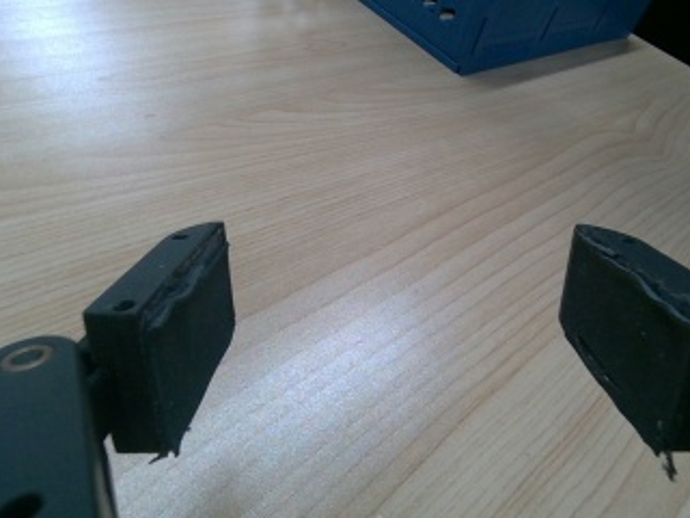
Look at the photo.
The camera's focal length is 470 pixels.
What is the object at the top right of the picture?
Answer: It looks like the lower part of a blue rack or crate with some round holes in its side.
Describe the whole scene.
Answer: A gripper's two dark jaws are spread apart above a pale tabletop with a wood-grain pattern. Part of a blue rack or crate sits on the table near the top right, and light reflects off the surface. There is nothing between the jaws.
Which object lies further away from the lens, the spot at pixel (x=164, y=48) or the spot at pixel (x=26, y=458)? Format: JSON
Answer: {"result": "spot at pixel (x=164, y=48)"}
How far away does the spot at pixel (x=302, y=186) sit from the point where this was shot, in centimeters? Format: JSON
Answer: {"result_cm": 21.9}
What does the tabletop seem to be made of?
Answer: It seems to be light-coloured wood or a wood-effect laminate.
